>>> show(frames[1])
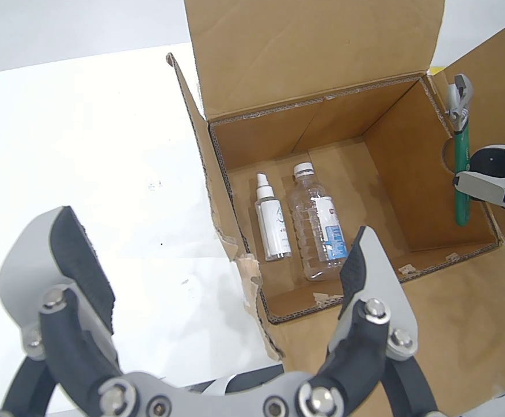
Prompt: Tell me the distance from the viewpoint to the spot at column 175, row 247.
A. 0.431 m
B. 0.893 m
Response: A

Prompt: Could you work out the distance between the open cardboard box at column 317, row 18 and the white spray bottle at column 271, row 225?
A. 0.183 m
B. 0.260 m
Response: B

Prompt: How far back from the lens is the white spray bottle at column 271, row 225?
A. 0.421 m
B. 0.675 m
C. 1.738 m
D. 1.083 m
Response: A

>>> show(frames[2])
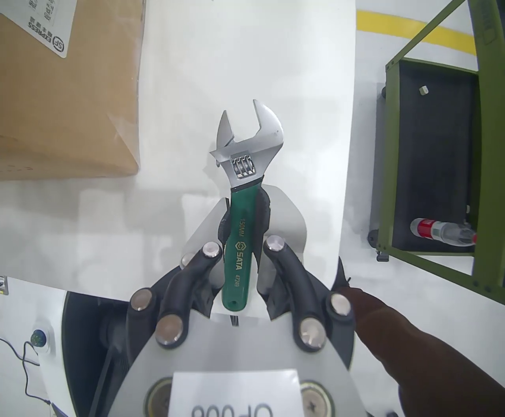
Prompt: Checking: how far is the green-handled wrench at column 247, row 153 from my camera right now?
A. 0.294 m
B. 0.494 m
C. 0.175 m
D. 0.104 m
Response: D

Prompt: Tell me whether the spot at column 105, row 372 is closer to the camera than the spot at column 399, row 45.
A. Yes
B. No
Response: A

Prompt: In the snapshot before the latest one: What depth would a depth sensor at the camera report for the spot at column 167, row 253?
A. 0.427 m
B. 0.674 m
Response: A

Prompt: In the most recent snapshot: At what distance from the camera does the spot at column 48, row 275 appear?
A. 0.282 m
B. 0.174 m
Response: B

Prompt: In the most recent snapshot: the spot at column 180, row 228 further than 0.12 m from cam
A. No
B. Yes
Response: B

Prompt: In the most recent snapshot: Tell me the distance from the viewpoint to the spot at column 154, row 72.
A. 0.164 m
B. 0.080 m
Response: A

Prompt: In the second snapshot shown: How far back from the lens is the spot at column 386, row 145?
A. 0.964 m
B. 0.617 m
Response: B

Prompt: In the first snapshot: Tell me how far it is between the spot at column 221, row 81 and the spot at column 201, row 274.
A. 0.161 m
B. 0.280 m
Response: B

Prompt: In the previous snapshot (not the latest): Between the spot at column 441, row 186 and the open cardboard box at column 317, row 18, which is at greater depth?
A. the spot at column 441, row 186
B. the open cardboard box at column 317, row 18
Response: A

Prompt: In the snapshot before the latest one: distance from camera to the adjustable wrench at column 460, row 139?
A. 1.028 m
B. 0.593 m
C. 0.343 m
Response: C

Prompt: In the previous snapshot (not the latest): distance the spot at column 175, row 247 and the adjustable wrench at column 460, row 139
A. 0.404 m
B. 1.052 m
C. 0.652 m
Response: A

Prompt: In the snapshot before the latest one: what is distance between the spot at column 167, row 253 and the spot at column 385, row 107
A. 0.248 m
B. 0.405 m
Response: B

